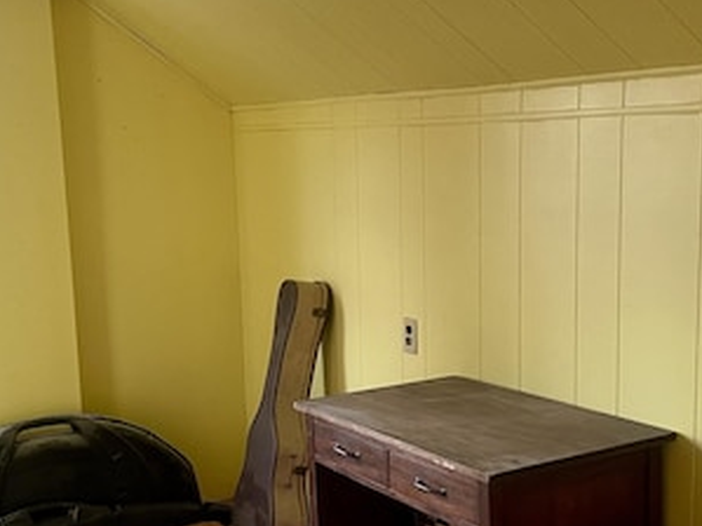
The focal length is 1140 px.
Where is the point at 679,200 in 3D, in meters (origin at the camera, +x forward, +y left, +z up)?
(2.64, -0.74, 0.14)

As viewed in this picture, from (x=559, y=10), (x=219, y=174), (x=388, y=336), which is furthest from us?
(x=219, y=174)

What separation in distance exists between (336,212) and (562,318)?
1.18 meters

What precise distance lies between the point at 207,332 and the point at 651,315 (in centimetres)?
231

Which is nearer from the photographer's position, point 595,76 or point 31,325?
point 595,76

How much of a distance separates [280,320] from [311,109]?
2.48 feet

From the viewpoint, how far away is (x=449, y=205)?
3.42 metres

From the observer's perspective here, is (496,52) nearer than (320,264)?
Yes

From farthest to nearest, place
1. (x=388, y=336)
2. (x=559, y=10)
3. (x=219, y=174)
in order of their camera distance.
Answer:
(x=219, y=174) > (x=388, y=336) > (x=559, y=10)

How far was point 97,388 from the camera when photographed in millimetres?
4442

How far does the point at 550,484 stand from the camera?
2491 mm

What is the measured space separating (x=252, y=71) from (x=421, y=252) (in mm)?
1013

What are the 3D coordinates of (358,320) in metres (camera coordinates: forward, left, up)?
(3.93, -0.02, -0.20)

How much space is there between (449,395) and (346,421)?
1.23 ft

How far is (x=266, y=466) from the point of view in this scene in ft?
13.0

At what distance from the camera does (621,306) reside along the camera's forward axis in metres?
2.82

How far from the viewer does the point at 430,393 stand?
3186 millimetres

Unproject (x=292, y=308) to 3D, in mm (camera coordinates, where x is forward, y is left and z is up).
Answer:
(4090, 211, -166)

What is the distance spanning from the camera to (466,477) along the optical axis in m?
2.46

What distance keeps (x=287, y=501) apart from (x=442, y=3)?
72.7 inches

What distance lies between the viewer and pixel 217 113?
4573mm

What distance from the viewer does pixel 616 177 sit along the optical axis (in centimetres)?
281
